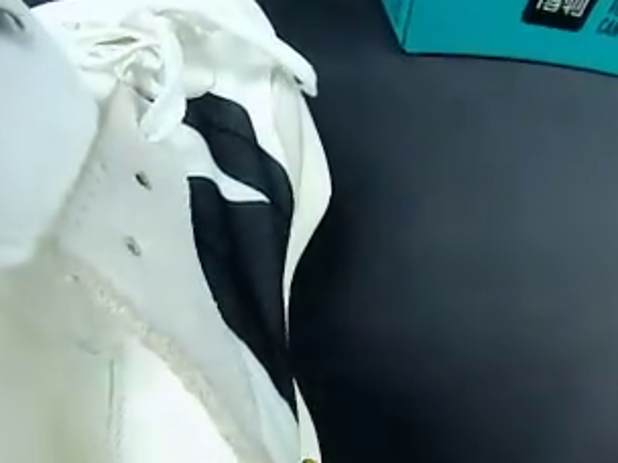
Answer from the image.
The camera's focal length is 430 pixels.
depth excess of point (x=409, y=390) over point (x=312, y=214) (inches) ... 1.3
3D distance between point (x=409, y=390) and point (x=226, y=15) (inches) ... 7.7
estimated depth of point (x=226, y=15) (inches) ... 6.1
distance from camera to point (x=578, y=33) (inches) ... 10.1
closest to lens, point (x=555, y=445) or point (x=521, y=11) ... point (x=555, y=445)
